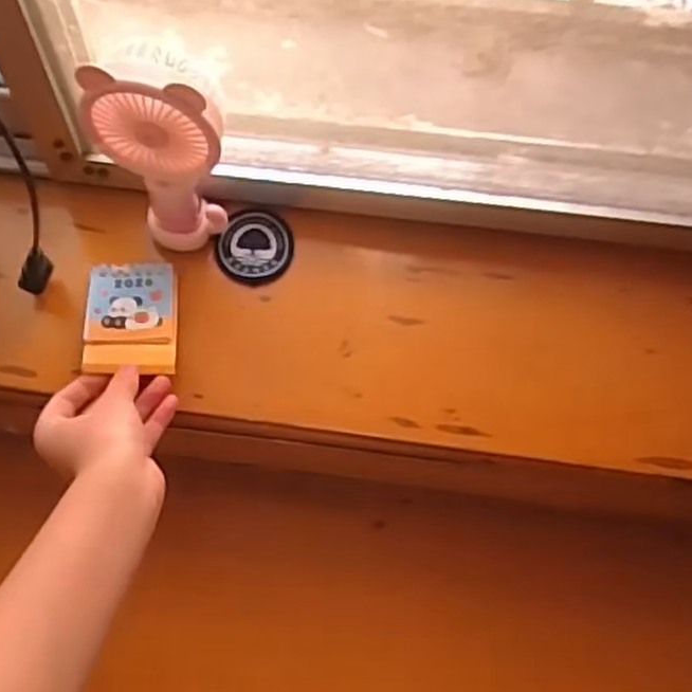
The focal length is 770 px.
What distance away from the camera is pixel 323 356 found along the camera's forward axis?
0.570 metres

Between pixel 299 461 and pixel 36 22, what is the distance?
1.033 ft

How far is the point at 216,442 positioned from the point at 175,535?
12.4 cm

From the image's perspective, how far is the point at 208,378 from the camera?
553 millimetres

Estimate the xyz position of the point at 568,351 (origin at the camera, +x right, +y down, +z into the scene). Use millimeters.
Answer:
(161, 9, 596)

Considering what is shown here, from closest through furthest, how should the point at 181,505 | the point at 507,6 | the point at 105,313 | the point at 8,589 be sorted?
1. the point at 8,589
2. the point at 105,313
3. the point at 181,505
4. the point at 507,6

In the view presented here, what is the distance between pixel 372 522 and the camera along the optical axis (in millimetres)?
648

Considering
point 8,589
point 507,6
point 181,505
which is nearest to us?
point 8,589

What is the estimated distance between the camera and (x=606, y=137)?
28.08 inches

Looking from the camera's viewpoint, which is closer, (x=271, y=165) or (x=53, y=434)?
(x=53, y=434)

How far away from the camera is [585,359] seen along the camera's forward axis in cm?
59.5

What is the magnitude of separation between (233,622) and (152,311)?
0.266 m

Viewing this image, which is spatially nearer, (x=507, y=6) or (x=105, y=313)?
(x=105, y=313)

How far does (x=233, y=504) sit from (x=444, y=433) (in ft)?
0.635

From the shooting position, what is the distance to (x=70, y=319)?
0.573 meters

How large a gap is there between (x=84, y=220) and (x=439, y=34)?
34.5 centimetres

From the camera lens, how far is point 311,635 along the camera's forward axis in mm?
626

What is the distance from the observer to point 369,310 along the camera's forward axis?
0.583 meters

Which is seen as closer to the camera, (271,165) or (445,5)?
(271,165)

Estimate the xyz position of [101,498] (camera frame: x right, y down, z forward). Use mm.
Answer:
(-133, 83, 400)

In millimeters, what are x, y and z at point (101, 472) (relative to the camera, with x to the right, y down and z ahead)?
(-137, 70, 412)

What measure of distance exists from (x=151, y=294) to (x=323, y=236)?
5.33 inches

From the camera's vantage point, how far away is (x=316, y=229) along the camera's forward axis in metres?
0.604
